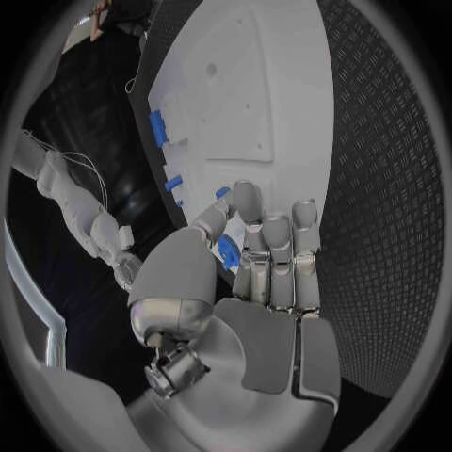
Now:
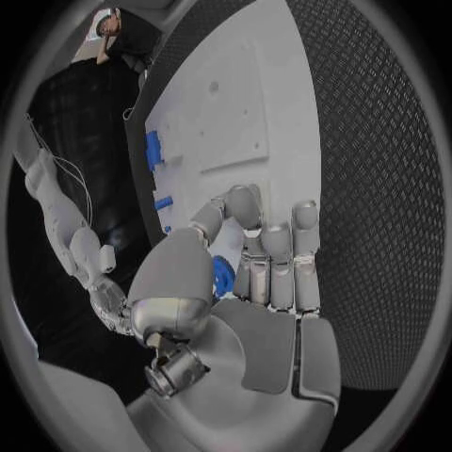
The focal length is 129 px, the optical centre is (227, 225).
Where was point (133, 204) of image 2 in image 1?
[146, 174]
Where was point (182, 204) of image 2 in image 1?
[191, 186]
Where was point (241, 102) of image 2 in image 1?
[243, 93]
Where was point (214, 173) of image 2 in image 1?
[219, 162]
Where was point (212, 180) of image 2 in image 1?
[217, 168]
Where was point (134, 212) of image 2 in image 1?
[147, 180]
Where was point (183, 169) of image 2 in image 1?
[189, 152]
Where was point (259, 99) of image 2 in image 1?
[263, 92]
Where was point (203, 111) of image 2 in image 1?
[204, 97]
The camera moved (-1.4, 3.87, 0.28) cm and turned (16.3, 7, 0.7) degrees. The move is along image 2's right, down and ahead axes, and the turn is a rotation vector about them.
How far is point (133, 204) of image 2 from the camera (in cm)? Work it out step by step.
In image 1: (146, 174)
Lens distortion: too large to triangulate
Depth by eye ≈ 58.2 cm
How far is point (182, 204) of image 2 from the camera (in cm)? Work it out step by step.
In image 1: (191, 186)
Lens distortion: too large to triangulate
Depth by eye ≈ 24.5 cm
